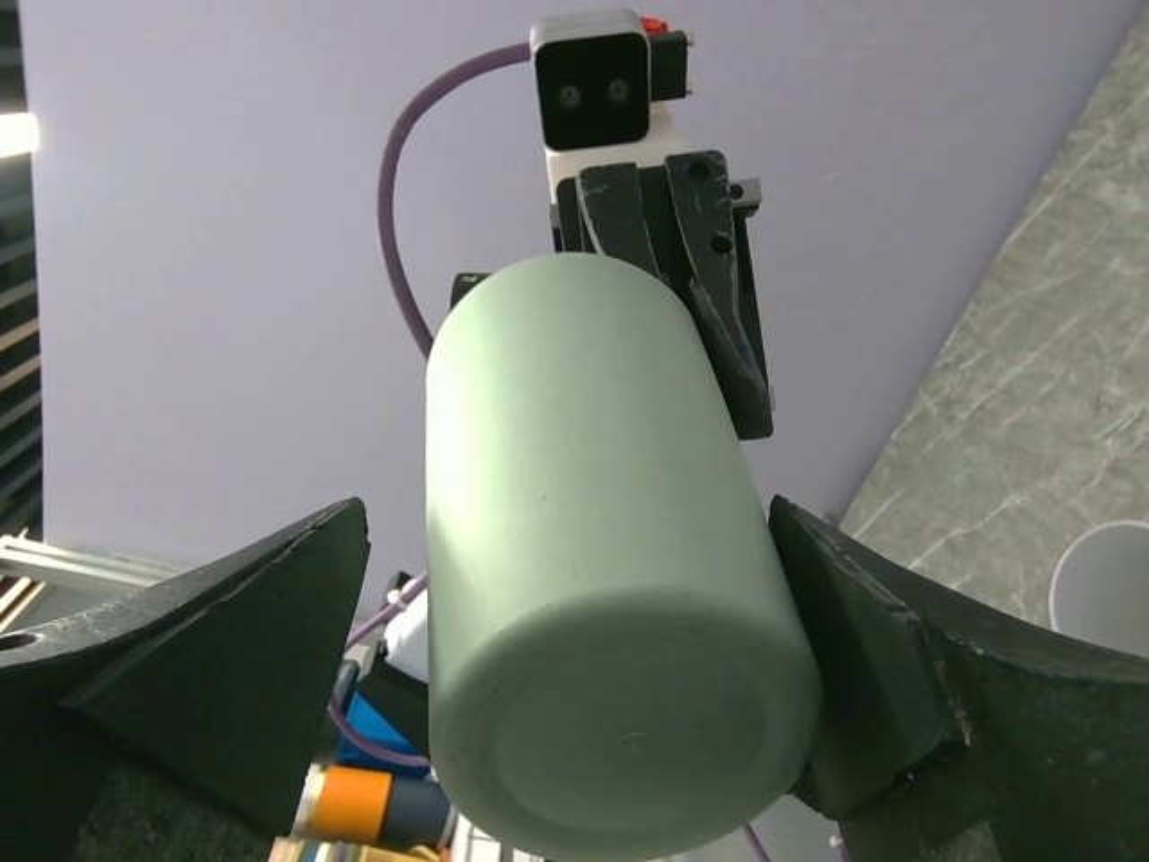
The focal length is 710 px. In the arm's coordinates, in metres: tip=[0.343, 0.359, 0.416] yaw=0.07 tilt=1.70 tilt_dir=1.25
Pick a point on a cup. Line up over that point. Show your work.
Cup: at (1099, 593)
Where the gripper would land: right of the picture
Gap right in the picture ≈ -0.066 m
Gap up in the picture ≈ 0.164 m
Picture right, in the arm's axes = (cos(yaw), sin(yaw)) = (cos(0.07), sin(0.07)) = (0.998, 0.070)
Picture up, in the arm's axes = (-sin(yaw), cos(yaw)) = (-0.070, 0.998)
Move = gap right * picture right + gap up * picture up = -0.066 * (0.998, 0.070) + 0.164 * (-0.070, 0.998) = (-0.077, 0.159) m
New position = tip + move = (0.343, 0.359) + (-0.077, 0.159) = (0.266, 0.518) m
Length of the move = sqrt((-0.077)^2 + 0.159^2) = 0.177 m
Already lined up (within 0.02 m)? 0.177 >= 0.02, so no
